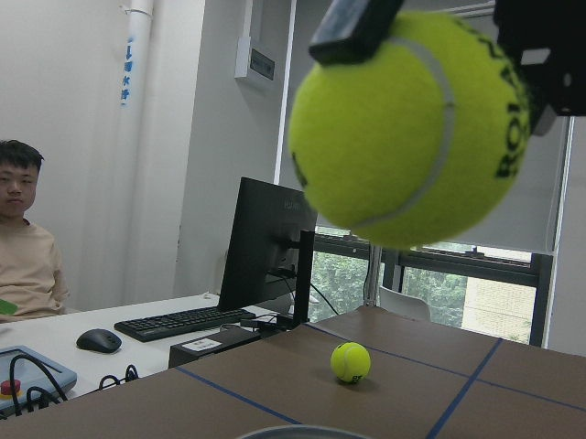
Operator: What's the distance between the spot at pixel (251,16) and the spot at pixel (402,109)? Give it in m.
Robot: It comes to 2.670 meters.
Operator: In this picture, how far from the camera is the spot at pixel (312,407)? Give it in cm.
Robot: I'd say 62.8 centimeters.
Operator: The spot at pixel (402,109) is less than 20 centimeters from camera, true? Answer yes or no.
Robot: Yes.
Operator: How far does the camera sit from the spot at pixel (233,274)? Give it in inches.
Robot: About 38.7 inches from the camera.
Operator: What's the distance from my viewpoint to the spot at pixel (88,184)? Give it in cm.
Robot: Roughly 234.8 centimeters.
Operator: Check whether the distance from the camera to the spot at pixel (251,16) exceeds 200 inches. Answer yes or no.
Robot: No.
